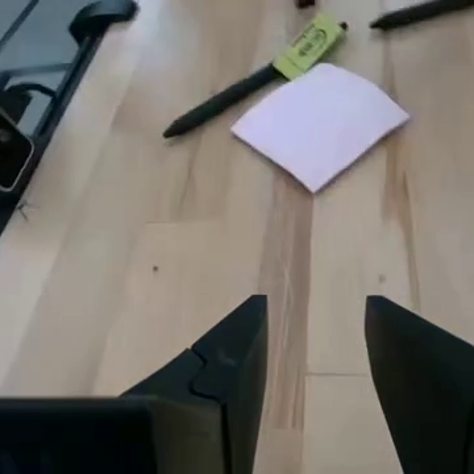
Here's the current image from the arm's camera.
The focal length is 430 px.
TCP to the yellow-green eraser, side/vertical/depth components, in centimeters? 2.1 centimetres right, 8.5 centimetres up and 20.9 centimetres forward
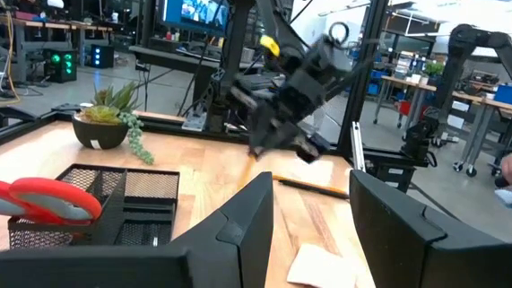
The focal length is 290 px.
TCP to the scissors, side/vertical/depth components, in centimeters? 17.6 centimetres left, 5.8 centimetres down and 7.4 centimetres forward
